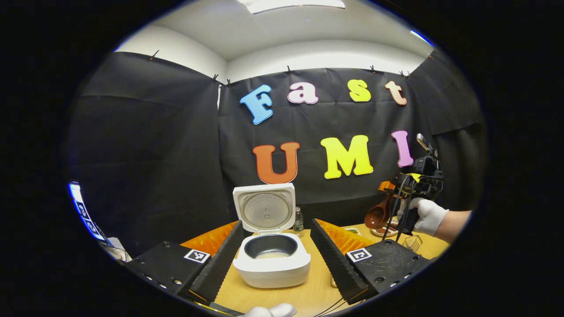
**Question:** How far does the point at x=193, y=114 lie from the point of view of this shot?
A: 72.9 cm B: 105.1 cm
**Answer:** A

**Question:** Determine the distance from the point at x=267, y=229 to the point at x=300, y=84.
A: 50.0 cm B: 105.0 cm
**Answer:** B

**Question:** If I'm looking through this camera, how far away is the point at x=316, y=71?
A: 86.6 cm B: 183.1 cm
**Answer:** A

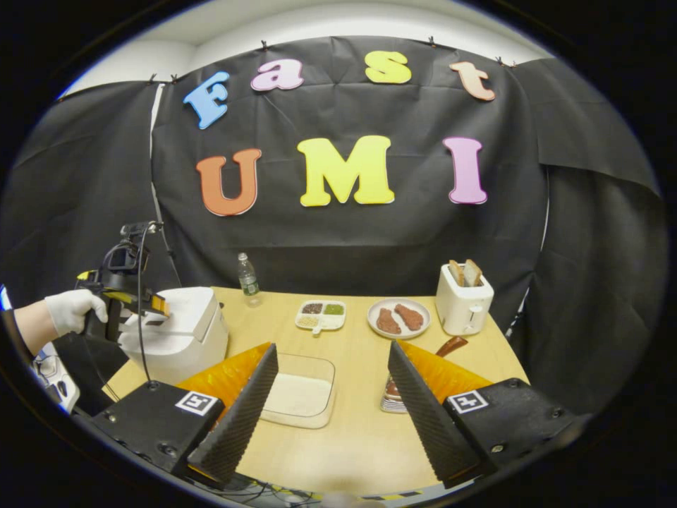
**Question:** How far does the point at x=232, y=239 lie from the point of view of this shot?
A: 129.6 cm B: 36.4 cm C: 84.9 cm D: 55.6 cm
**Answer:** C

**Question:** Determine the distance from the point at x=428, y=156 to the point at x=255, y=310.
A: 92.4 cm B: 51.3 cm
**Answer:** A

**Question:** If I'm looking through this camera, how far away is the point at x=428, y=156?
A: 41.2 cm B: 141.0 cm C: 76.2 cm
**Answer:** C

